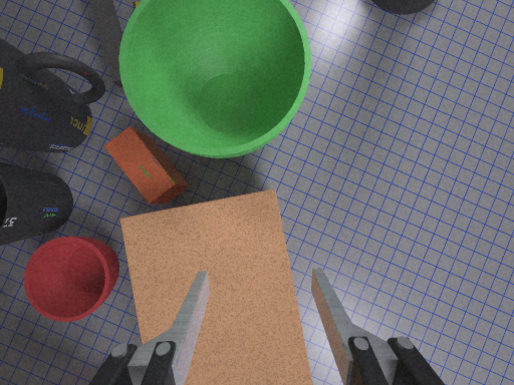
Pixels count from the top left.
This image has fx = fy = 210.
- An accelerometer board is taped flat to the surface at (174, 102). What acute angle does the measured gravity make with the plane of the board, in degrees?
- around 35°
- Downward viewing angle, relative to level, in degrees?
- around 88°
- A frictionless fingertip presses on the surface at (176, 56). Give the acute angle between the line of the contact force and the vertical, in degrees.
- around 60°
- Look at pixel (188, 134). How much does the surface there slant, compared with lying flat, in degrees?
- around 60°
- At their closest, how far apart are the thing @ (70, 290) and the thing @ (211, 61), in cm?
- around 11.4 cm
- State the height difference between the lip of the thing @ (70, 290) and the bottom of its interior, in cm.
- around 2.8 cm
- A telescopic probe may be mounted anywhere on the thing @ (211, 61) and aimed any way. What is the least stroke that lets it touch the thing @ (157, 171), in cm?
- around 2.0 cm
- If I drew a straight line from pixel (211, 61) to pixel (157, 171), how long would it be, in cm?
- around 12.3 cm
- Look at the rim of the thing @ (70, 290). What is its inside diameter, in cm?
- around 6.6 cm
